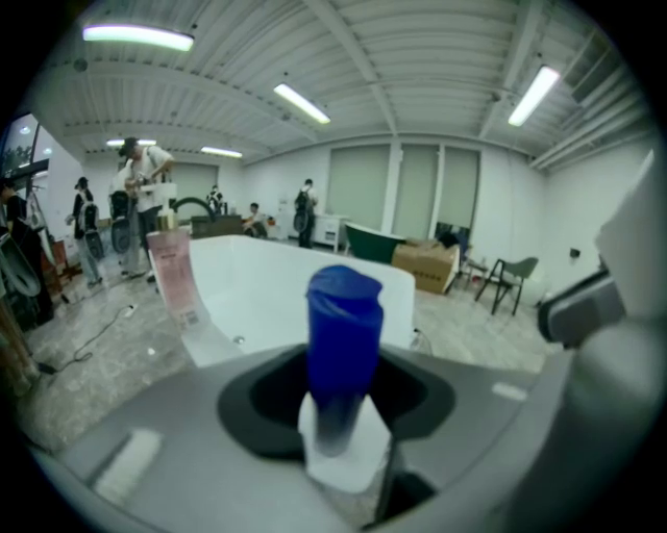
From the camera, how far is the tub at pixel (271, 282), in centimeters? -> about 107 cm
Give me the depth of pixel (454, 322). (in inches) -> about 48 in
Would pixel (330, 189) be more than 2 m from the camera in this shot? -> yes
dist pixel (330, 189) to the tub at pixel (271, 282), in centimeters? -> about 347 cm
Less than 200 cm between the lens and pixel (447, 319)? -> yes
